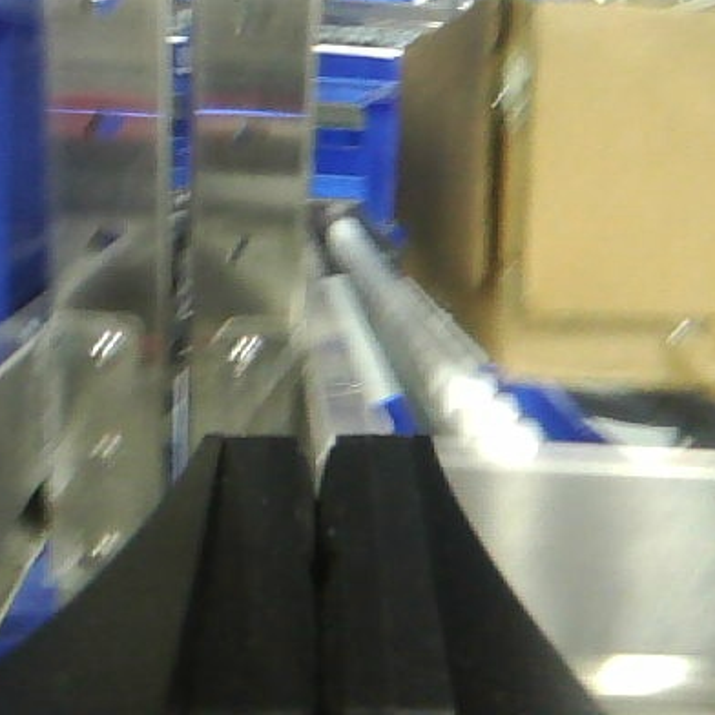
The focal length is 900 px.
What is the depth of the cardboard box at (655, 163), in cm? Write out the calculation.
Actual size ~ 17.6 cm
Opposite edges: (647, 384), (662, 12)
Size in the image = sqrt((662 - 647)**2 + (384 - 12)**2) = 372 px
Depth = focal length * actual size / size in the image = 900 * 17.6 / 372 = 42.6 cm
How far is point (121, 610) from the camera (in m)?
0.078
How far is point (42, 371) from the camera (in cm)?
37.6
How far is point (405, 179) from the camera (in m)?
0.656
